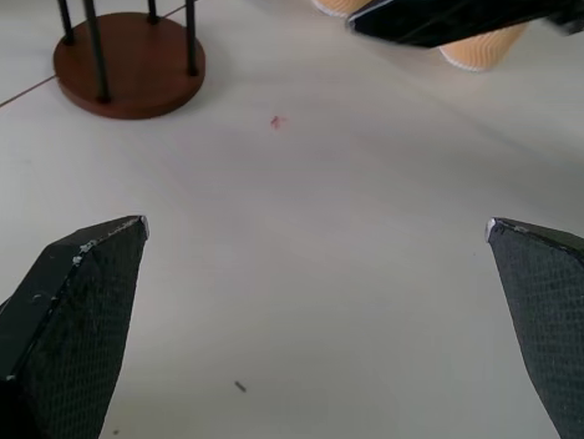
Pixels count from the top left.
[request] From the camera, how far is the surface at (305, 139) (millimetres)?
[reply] 327 millimetres
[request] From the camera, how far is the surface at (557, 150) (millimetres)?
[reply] 363 millimetres
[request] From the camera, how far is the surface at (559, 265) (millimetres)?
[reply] 81 millimetres
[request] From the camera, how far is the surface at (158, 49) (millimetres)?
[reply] 341 millimetres
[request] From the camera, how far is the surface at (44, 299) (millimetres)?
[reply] 64 millimetres
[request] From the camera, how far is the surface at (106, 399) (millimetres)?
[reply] 80 millimetres
